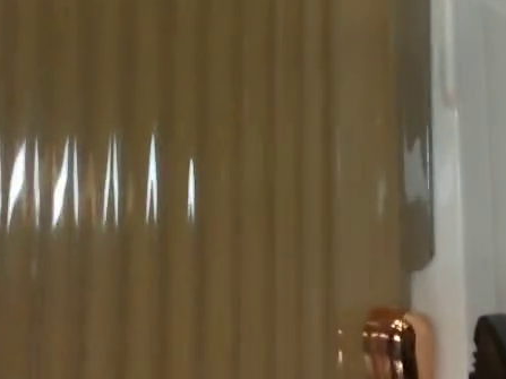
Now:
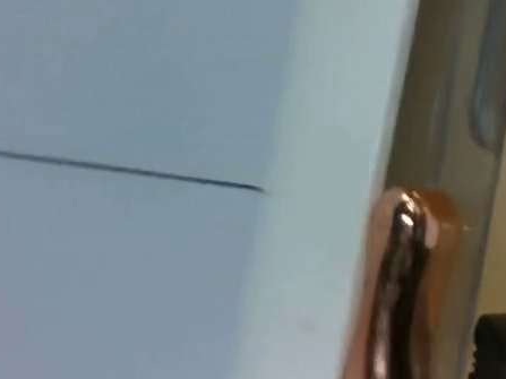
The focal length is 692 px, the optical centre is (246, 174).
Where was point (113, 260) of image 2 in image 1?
out of view
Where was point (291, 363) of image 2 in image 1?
out of view
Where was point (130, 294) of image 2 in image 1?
out of view
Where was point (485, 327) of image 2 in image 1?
on the gripper
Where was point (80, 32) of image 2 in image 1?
out of view
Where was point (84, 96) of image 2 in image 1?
out of view
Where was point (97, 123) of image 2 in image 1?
out of view
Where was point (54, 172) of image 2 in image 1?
out of view
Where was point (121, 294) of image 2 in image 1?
out of view
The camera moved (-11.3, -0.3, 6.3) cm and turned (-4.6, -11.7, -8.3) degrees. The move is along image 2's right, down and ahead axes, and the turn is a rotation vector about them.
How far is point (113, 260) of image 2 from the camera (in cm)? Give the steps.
Same point in image 1: out of view, so can't triangulate
Estimated depth ≈ 40.5 cm
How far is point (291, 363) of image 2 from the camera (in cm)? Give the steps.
Same point in image 1: out of view, so can't triangulate
Estimated depth ≈ 49.5 cm
